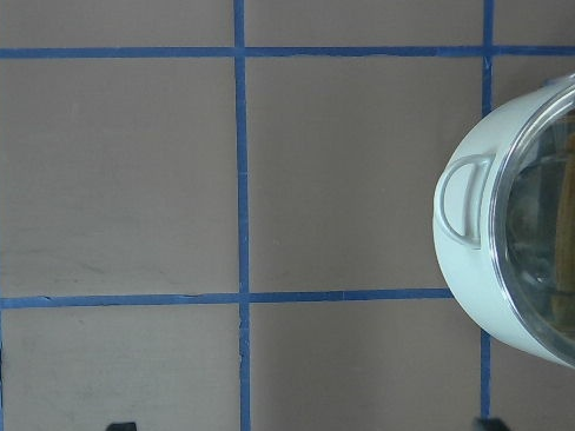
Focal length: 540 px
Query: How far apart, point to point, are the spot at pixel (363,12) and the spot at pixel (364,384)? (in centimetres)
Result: ~37 centimeters
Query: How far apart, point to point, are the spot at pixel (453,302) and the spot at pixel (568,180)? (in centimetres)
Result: ~15 centimeters
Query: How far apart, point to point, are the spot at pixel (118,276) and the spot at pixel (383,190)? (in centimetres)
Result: ~27 centimeters
